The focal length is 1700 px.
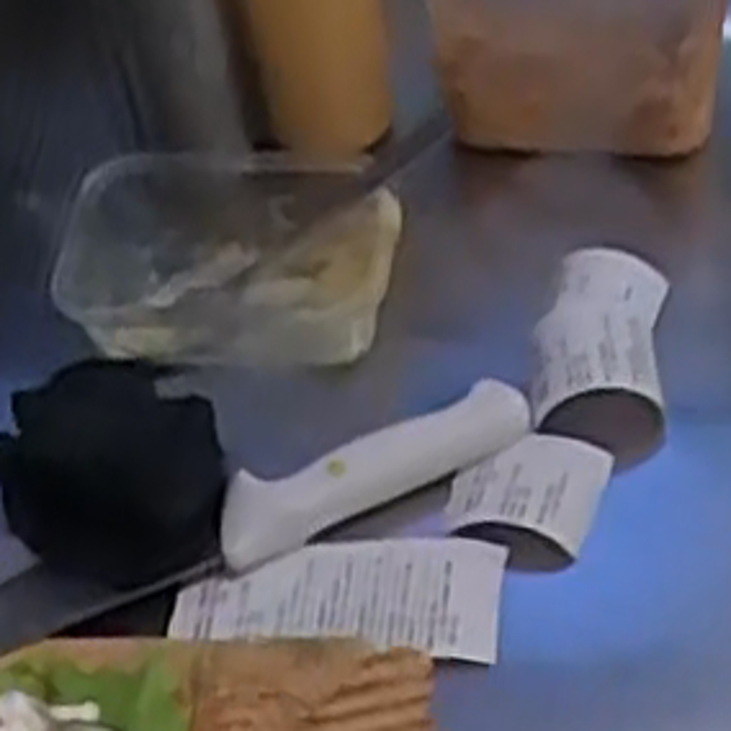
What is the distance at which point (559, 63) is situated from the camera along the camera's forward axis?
772 millimetres

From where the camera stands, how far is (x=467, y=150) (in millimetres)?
837

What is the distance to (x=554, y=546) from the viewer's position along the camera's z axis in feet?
2.172

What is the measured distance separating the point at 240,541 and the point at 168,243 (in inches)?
7.79

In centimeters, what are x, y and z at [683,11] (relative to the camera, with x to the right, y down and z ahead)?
(14.9, -16.4, 80.5)

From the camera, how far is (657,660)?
1.644m

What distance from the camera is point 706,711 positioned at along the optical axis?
1698 mm

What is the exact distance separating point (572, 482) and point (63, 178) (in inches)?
14.66

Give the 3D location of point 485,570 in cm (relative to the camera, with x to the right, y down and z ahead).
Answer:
(4.7, 8.0, 65.9)

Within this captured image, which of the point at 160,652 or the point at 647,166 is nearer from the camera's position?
the point at 160,652

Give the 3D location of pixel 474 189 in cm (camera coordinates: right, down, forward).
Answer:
(5.5, -8.7, 85.9)

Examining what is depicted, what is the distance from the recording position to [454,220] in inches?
34.64

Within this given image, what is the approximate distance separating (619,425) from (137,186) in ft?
0.841

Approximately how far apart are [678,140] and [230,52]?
0.692 ft

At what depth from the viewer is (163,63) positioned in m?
0.830

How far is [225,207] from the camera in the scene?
2.597ft

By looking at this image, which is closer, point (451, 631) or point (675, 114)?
point (451, 631)

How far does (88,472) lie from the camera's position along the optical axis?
658mm

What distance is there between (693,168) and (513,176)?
0.090 m

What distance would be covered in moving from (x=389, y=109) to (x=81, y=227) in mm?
171
